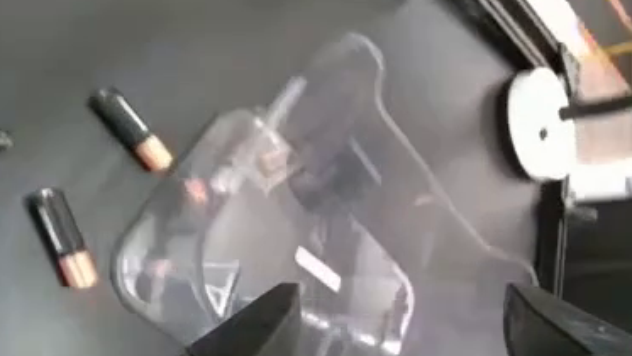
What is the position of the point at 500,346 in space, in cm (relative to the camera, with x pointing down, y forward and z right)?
(17.2, 53.5, 18.8)

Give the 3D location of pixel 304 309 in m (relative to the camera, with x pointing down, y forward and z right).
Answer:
(0.091, 0.374, -0.008)

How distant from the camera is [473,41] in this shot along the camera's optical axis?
0.570 metres

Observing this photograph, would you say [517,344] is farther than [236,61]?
No

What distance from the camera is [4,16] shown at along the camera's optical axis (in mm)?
279

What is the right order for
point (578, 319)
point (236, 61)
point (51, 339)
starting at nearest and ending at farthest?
point (578, 319)
point (51, 339)
point (236, 61)

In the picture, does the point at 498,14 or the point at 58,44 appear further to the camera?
the point at 498,14

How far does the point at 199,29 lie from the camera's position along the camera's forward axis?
1.152 ft

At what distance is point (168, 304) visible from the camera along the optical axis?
31.0 cm

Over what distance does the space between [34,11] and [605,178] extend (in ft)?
7.441

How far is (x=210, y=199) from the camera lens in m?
0.338

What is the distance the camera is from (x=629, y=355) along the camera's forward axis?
0.067m

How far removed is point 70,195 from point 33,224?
0.075ft

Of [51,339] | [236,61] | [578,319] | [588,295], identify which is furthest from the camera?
[588,295]

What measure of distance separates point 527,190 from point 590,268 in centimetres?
84.7

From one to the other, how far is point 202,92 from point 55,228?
11.9 centimetres

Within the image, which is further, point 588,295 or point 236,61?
point 588,295

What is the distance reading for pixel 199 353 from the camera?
75 millimetres

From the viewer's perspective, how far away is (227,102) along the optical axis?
1.172 ft

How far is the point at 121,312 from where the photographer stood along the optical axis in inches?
11.51

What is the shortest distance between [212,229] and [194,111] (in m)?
0.073

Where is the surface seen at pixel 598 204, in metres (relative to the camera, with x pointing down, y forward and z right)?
(0.085, 1.709, 0.917)

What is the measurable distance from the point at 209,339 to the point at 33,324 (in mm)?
225
